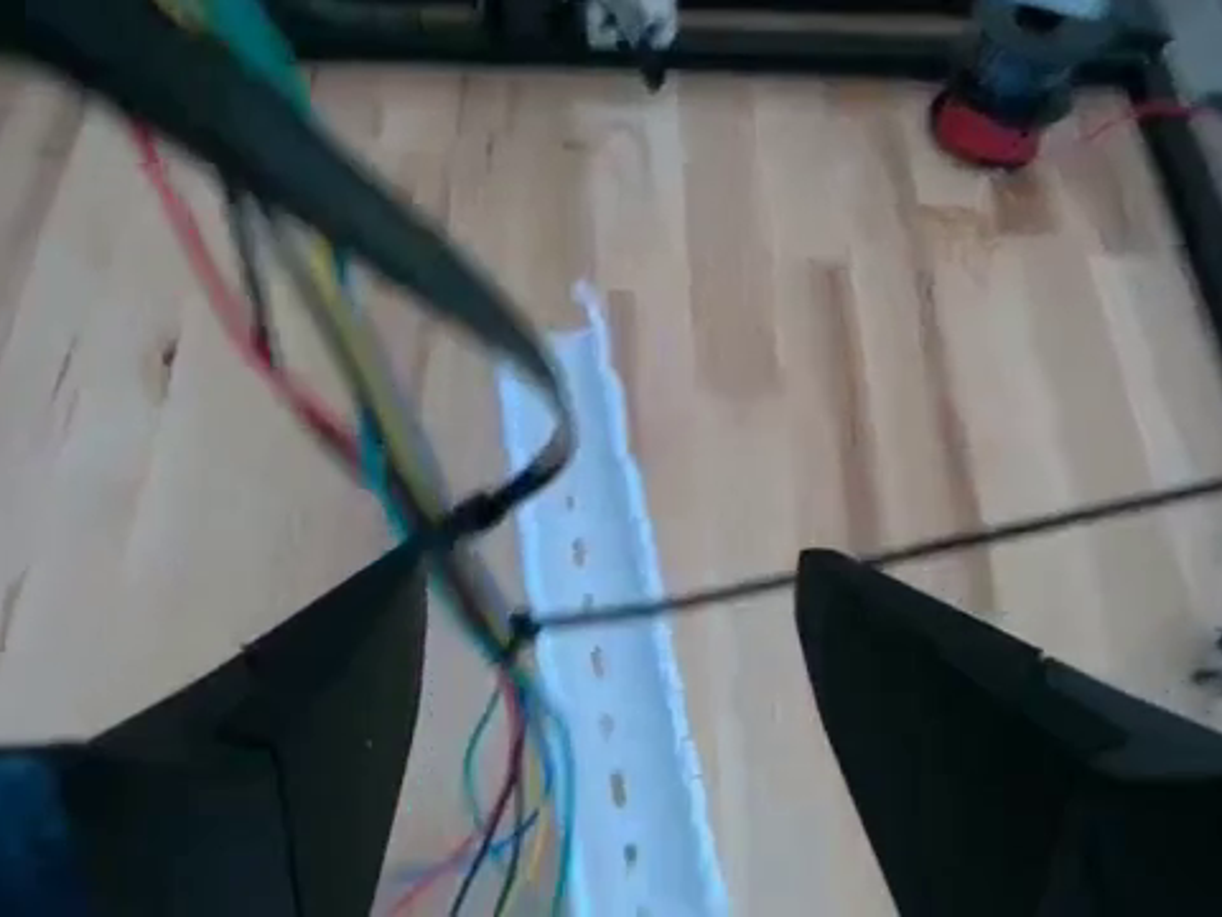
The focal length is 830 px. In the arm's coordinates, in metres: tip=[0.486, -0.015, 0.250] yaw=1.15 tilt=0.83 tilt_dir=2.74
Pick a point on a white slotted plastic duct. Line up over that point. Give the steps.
White slotted plastic duct: pixel (647, 862)
Where the gripper would land: (594, 778)
Error right in the picture ~ 0.020 m
Error up in the picture ~ -0.030 m
Picture right, in the arm's axes = (cos(yaw), sin(yaw)) = (cos(1.15), sin(1.15)) = (0.408, 0.913)
Picture up, in the arm's axes = (-sin(yaw), cos(yaw)) = (-0.913, 0.408)
Move = error right * picture right + error up * picture up = 0.020 * (0.408, 0.913) + (-0.030) * (-0.913, 0.408) = (0.036, 0.006) m
Target = tip + move = (0.486, -0.015) + (0.036, 0.006) = (0.522, -0.009) m
Distance to move = sqrt(0.036**2 + 0.006**2) = 0.036 m
Lined up already (within 0.02 m)? 0.036 >= 0.02, so no
